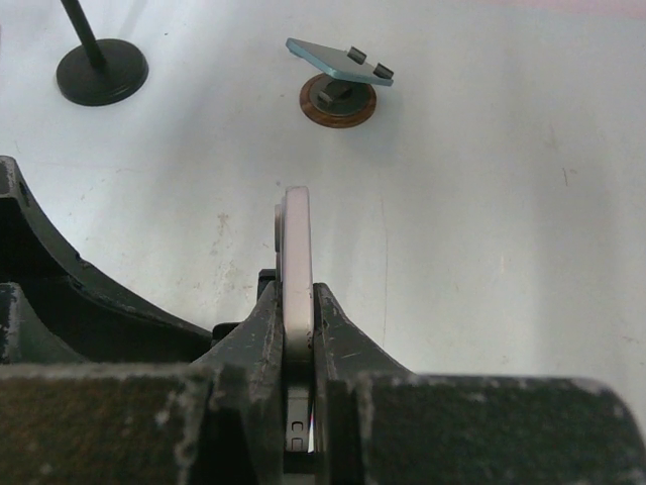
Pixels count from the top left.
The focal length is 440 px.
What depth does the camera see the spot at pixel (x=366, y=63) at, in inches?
21.9

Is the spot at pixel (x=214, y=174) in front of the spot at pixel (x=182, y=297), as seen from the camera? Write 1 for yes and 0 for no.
0

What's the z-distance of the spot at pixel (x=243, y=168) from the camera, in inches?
18.9

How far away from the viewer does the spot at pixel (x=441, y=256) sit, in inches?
17.1

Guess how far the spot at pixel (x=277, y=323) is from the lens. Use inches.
4.2

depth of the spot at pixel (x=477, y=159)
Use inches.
19.6

